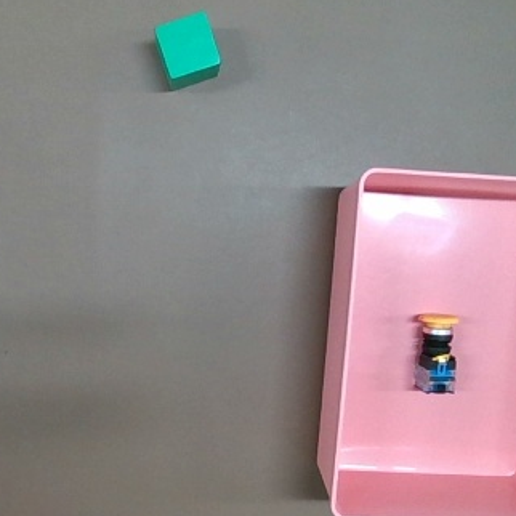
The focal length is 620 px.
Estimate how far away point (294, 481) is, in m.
0.675
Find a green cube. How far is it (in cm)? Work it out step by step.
Position in the image: (186, 42)
Endpoints: (162, 58), (216, 42)
Apparent size = √((216 − 162)² + (58 − 42)²) = 56 px
Physical size ≈ 5.1 cm
Depth = focal length × physical size / apparent size = 620 × 5.1 / 56 = 56.5 cm
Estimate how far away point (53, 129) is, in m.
0.622
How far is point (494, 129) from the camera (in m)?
0.625
